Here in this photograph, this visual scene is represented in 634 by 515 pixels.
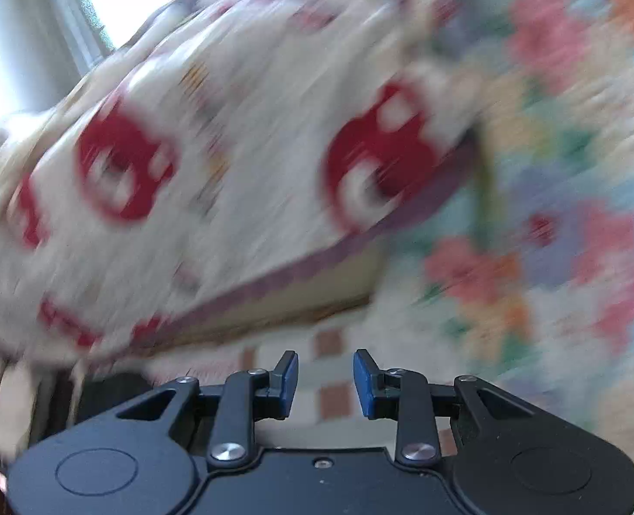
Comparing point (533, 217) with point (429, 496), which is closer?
point (429, 496)

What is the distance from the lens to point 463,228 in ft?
1.491

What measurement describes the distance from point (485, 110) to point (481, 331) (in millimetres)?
361

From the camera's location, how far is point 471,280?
491mm

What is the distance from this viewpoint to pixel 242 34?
0.366 metres

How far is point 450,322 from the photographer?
0.546 metres

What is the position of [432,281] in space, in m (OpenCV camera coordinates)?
(0.208, 0.041, 0.552)

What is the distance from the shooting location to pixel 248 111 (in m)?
0.423

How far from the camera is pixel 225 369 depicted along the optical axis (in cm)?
69.4

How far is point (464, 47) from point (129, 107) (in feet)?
1.632

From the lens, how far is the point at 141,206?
0.527 m

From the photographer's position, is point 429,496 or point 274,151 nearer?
point 429,496

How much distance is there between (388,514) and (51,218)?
806mm

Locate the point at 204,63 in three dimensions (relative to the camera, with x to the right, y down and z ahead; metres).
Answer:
(-0.162, -0.288, 0.387)

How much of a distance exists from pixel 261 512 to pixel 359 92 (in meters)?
0.418

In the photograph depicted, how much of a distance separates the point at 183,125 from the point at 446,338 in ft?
1.898

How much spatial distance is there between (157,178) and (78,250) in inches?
12.12

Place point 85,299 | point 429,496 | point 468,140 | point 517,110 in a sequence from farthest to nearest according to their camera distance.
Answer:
point 85,299, point 468,140, point 517,110, point 429,496

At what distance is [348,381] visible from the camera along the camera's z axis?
58.0 centimetres

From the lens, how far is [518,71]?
0.267 m

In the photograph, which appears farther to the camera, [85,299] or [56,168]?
[85,299]

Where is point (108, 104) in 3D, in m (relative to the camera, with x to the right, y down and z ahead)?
(-0.357, -0.277, 0.427)

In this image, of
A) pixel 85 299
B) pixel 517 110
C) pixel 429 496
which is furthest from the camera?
pixel 85 299
